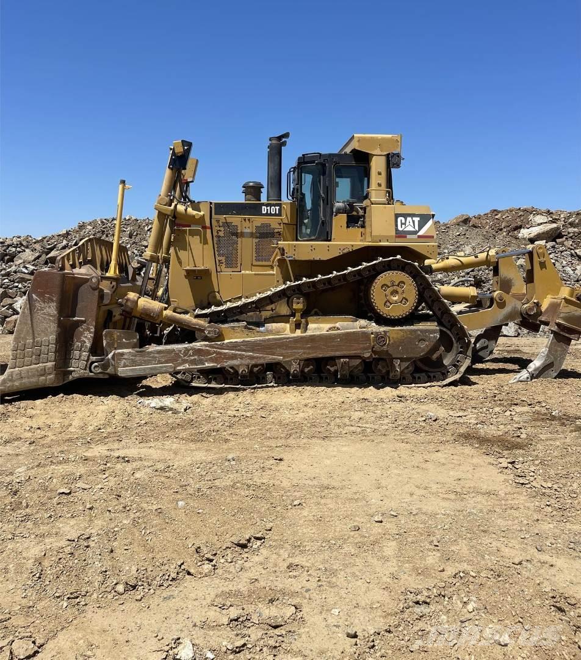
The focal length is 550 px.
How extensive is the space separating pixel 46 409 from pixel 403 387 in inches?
173

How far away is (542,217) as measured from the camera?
85.1 feet

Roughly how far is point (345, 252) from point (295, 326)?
4.12 ft

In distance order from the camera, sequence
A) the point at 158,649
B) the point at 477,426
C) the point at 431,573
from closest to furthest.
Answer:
the point at 158,649, the point at 431,573, the point at 477,426

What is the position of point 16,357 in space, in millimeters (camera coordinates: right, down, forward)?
(-3207, 317, 6410)

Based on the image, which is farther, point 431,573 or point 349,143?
point 349,143

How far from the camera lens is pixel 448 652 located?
2645mm

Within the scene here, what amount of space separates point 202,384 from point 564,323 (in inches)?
204

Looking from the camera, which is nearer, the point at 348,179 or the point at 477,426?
the point at 477,426

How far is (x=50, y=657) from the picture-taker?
262 cm

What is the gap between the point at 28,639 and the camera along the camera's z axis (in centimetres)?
273

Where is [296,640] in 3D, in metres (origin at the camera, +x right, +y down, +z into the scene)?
(0.03, 1.55, 2.74)

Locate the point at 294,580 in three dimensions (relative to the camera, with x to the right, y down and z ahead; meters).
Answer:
(0.02, 1.46, 3.20)

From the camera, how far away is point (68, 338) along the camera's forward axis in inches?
260

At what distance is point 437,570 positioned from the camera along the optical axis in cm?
327

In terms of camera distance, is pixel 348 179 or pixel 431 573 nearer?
pixel 431 573

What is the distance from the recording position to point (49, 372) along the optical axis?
648cm

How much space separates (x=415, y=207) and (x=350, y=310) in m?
1.72

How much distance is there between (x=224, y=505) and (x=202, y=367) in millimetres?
2936

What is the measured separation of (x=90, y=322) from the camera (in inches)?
261

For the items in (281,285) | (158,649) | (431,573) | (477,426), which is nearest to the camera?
(158,649)

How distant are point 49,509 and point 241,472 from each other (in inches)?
59.9

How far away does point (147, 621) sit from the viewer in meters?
2.86
